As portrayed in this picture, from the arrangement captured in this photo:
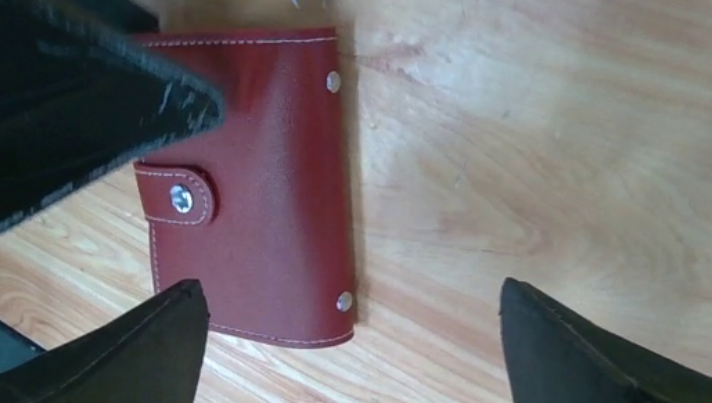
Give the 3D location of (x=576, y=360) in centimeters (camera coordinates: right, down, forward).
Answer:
(3.6, 2.6, 9.5)

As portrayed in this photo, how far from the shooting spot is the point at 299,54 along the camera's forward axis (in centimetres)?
17.5

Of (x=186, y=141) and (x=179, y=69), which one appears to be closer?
(x=179, y=69)

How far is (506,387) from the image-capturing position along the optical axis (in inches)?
7.59

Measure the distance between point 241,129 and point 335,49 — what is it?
39mm

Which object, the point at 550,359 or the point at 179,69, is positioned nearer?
the point at 550,359

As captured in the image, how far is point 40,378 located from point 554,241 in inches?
5.33

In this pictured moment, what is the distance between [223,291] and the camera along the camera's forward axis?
8.29 inches

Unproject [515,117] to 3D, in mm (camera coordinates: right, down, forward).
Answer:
(44, -23, 166)

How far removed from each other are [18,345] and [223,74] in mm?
234

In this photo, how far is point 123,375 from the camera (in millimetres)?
95

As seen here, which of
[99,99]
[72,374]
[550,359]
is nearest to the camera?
[72,374]

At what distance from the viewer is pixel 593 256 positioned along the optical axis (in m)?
0.167

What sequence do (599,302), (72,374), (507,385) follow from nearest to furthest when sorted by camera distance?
(72,374) < (599,302) < (507,385)

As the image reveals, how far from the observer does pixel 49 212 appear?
0.275 m

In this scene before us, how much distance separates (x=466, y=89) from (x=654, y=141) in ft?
0.168

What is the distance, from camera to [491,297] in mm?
186

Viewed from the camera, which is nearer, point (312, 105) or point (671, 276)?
point (671, 276)

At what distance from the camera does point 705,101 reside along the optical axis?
14.4 cm

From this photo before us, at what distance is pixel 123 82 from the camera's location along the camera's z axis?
0.150 metres

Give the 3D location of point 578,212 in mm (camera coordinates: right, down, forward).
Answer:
(62, 3, 166)

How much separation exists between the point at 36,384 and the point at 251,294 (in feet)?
0.406

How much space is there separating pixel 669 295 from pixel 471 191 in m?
0.061
